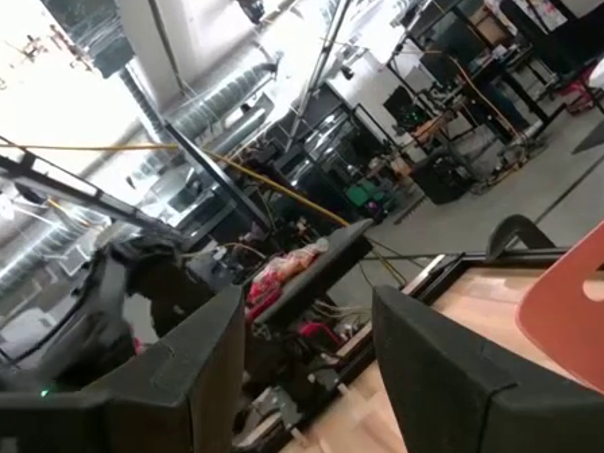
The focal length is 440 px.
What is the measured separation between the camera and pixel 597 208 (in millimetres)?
2466

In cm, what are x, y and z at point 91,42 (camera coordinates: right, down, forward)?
(-133.3, -116.3, 266.4)

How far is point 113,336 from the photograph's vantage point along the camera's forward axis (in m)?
0.37

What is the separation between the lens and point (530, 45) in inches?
151.34

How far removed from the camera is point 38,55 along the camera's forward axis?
2806 mm

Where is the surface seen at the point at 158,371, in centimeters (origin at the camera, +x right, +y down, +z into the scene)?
(-2.1, 2.1, 6.3)

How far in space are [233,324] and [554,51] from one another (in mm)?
4375

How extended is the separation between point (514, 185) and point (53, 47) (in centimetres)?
367.8

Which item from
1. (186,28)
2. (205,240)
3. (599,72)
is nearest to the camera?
(599,72)

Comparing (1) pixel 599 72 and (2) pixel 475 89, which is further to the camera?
(2) pixel 475 89

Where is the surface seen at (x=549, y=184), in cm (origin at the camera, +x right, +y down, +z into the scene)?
(176.5, -30.4, 324.0)

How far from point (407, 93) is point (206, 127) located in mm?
2213

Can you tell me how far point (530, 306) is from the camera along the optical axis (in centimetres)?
31.5

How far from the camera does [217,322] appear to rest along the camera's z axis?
0.267 feet

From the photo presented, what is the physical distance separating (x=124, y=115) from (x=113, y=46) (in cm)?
118.3

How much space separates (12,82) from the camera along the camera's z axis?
2.80m

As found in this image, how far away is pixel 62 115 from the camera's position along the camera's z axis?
336.2 centimetres

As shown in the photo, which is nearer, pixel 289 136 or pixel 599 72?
pixel 599 72

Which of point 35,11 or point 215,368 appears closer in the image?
point 215,368

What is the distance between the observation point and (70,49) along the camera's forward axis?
2.97m

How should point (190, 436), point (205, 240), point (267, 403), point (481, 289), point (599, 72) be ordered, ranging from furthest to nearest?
point (205, 240) → point (599, 72) → point (267, 403) → point (481, 289) → point (190, 436)

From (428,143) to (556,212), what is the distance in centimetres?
206.5

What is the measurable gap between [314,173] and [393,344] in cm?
504.1
